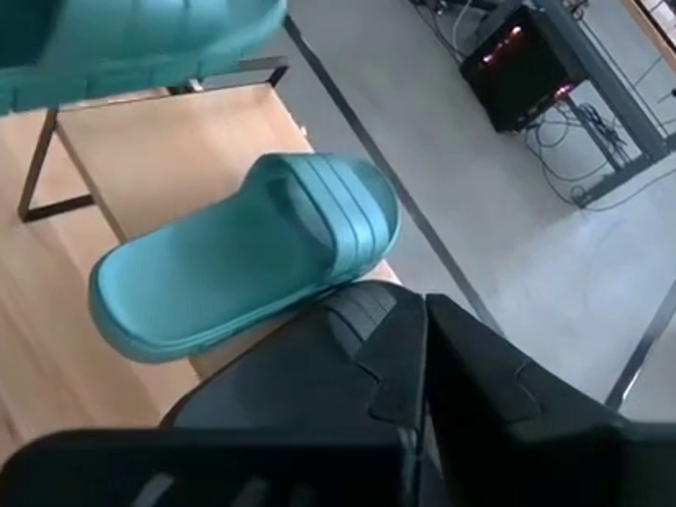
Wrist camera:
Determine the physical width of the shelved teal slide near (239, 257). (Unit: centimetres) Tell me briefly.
Roughly 9.3 centimetres.

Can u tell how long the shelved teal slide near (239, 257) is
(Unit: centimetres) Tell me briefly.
Around 24.2 centimetres long.

